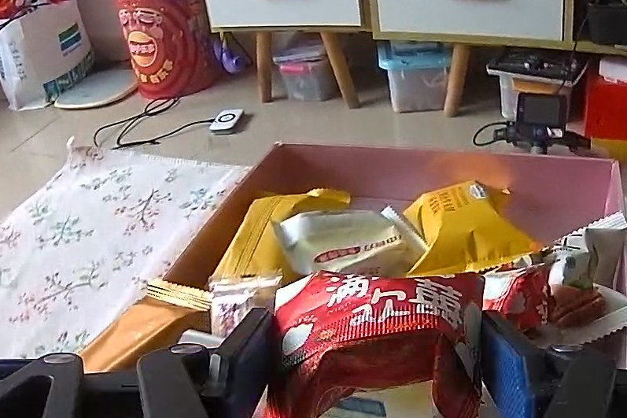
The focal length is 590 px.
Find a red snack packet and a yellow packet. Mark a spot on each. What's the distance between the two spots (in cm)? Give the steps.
Red snack packet: at (352, 334), depth ≈ 11.6 cm
Yellow packet: at (462, 224), depth ≈ 31.2 cm
Offset in the image plane ≈ 5.0 cm
Depth offset = 31.2 - 11.6 = 19.6 cm
Total distance = sqrt(offset in the image plane^2 + depth offset^2) = sqrt(5.0^2 + 19.6^2) = 20.2 cm
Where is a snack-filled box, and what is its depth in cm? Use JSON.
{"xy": [558, 192], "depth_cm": 38.9}
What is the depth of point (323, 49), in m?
1.259
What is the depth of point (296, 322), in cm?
12.3
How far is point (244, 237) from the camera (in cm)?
34.1
